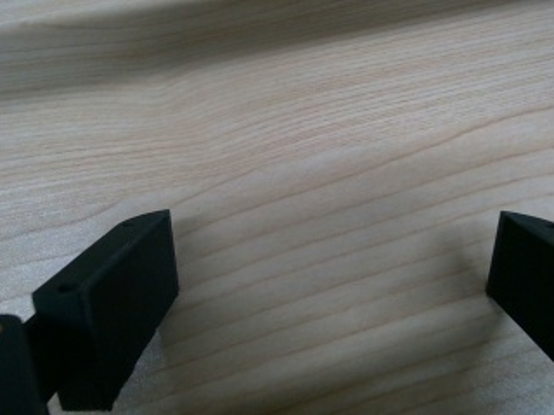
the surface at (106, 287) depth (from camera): 7.2cm.
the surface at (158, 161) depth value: 15.6cm.
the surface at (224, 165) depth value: 15.4cm.
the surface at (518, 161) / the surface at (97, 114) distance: 18.1cm.
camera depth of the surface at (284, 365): 11.6cm.
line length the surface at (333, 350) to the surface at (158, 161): 9.9cm.
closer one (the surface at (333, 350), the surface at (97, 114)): The surface at (333, 350).
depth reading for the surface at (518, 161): 15.0cm.
